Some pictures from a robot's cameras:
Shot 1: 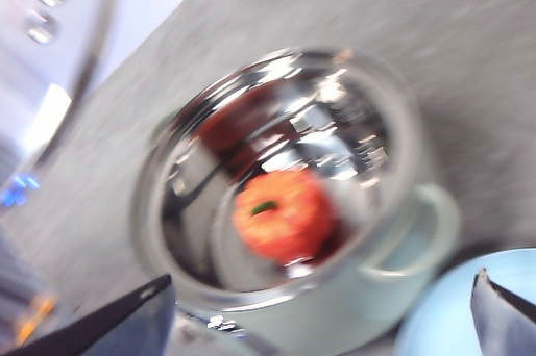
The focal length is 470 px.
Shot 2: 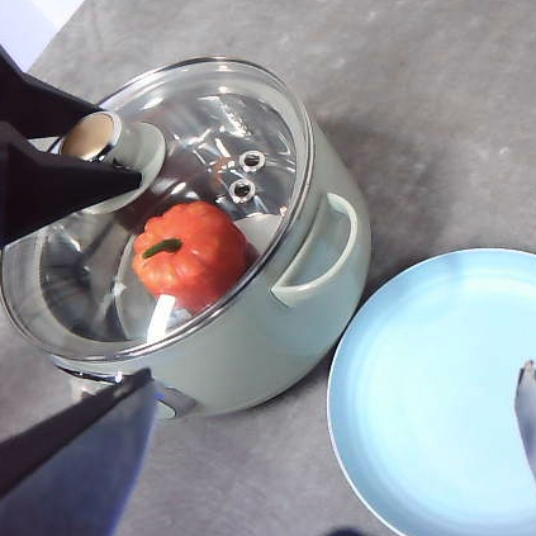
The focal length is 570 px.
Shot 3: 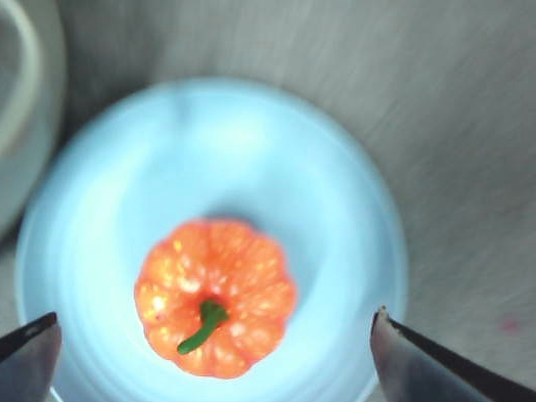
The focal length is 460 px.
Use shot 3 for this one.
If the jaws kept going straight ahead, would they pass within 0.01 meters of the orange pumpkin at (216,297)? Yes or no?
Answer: no
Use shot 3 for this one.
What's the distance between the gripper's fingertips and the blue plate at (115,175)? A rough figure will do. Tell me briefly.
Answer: 0.16 meters in a straight line.
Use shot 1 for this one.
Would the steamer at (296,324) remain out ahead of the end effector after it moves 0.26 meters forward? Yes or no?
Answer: no
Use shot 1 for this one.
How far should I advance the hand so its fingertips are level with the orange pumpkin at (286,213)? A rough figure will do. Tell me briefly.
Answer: That'd be 0.22 meters.
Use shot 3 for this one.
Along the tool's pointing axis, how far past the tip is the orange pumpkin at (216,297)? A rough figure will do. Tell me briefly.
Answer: 0.07 meters forward.
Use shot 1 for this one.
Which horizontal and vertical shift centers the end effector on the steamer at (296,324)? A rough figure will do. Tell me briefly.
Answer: You'd go 0.02 meters to the left and 0.12 meters down.
